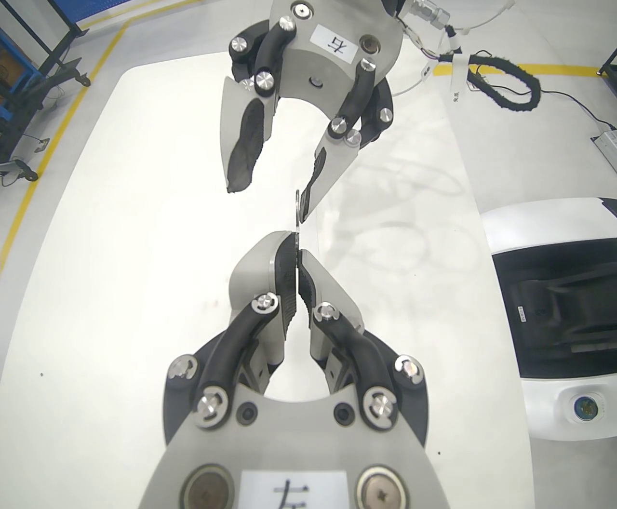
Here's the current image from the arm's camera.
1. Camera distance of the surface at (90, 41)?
2.094 m
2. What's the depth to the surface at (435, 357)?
0.220 m
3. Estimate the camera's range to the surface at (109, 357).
0.248 m
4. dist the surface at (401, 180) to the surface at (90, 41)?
3.621 m
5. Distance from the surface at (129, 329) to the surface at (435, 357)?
0.331 m
